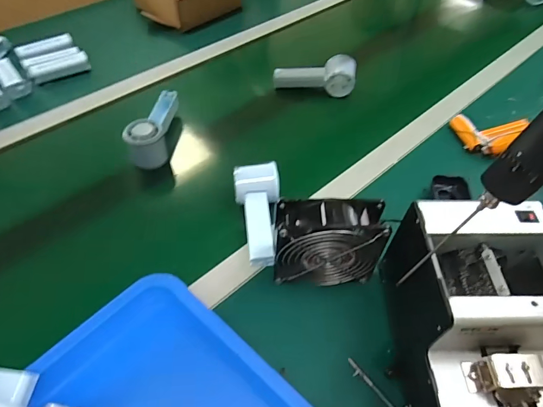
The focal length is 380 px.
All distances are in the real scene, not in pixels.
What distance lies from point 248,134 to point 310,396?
59.4cm

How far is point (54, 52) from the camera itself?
75.4 centimetres

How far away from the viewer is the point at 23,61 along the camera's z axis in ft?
2.41

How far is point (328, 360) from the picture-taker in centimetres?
45.5

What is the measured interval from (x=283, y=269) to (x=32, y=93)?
615 mm

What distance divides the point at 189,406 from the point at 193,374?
0.03 m

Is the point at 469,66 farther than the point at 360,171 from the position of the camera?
Yes

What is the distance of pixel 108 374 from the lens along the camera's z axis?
16.02 inches

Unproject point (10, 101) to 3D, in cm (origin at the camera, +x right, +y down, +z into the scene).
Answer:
(-47.4, -18.5, 69.9)

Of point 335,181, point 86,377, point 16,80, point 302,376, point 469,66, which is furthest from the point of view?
point 469,66

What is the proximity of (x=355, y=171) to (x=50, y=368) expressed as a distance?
18.27 inches

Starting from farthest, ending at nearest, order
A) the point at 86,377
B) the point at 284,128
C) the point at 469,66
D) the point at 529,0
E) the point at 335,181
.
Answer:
the point at 469,66, the point at 529,0, the point at 284,128, the point at 335,181, the point at 86,377

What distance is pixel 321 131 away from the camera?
2.832 ft

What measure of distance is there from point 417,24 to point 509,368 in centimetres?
127.7

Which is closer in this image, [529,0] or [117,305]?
[117,305]

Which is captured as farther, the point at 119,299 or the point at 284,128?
the point at 284,128

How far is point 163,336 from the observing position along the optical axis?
1.431 ft

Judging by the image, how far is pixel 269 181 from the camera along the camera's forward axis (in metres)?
0.52

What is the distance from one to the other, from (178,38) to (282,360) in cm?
74.2

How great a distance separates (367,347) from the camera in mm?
442

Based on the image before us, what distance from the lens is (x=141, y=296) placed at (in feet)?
1.40

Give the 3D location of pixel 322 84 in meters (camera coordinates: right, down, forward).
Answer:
(0.095, -0.224, 0.722)

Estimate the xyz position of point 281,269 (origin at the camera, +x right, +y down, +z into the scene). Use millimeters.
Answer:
(11, 75, 438)
